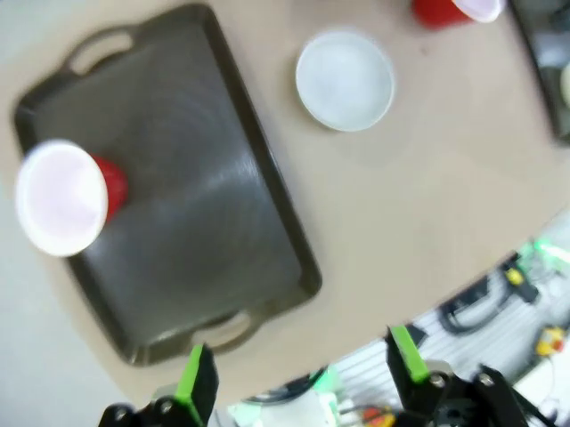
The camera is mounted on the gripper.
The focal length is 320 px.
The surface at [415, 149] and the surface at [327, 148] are 0.13 m apart.
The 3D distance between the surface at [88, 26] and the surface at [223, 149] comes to 0.24 m.
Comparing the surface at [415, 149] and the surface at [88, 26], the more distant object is the surface at [415, 149].
